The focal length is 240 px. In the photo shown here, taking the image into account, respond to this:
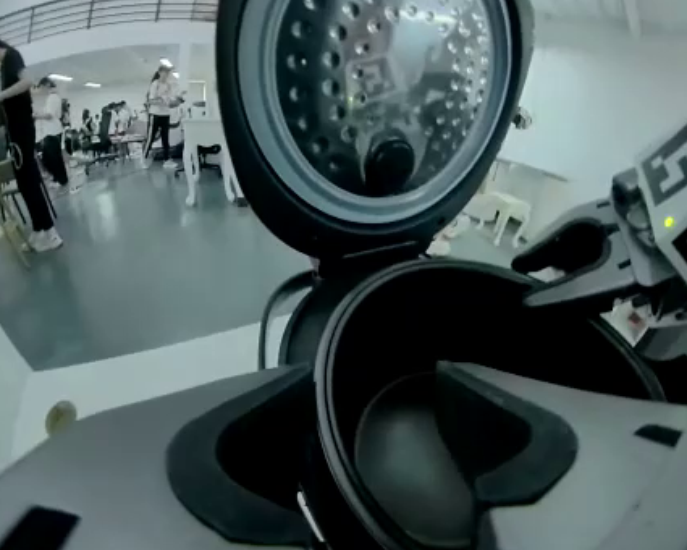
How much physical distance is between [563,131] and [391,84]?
2.98 metres

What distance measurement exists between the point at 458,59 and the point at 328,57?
11.3cm

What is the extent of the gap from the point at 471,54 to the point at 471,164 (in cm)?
10.4

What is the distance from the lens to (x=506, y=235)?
83.43 inches

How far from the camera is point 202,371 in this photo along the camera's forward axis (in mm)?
315

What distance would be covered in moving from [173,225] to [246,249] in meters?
0.77

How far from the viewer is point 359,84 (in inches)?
4.88

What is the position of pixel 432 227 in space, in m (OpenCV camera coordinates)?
(0.089, -0.047, 0.230)

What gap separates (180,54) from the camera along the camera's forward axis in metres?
2.98

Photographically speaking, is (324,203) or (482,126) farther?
(482,126)

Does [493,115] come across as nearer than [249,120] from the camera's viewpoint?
No

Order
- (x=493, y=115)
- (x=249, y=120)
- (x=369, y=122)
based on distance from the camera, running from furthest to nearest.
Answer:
(x=493, y=115)
(x=369, y=122)
(x=249, y=120)

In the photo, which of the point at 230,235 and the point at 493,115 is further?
the point at 230,235

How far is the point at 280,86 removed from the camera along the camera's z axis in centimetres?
10.6

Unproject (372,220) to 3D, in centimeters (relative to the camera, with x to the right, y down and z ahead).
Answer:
(2.3, -4.4, 19.2)

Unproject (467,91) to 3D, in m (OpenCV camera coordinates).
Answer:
(0.105, -0.158, 0.158)

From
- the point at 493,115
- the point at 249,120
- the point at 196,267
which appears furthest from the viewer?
the point at 196,267

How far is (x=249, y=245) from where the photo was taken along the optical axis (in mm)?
1711

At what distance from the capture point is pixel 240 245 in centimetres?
169.8

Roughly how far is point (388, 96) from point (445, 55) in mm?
61

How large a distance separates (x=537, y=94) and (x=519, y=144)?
62.0 centimetres

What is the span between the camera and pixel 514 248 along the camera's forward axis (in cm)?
191.5

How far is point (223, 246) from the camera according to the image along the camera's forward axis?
1657 millimetres
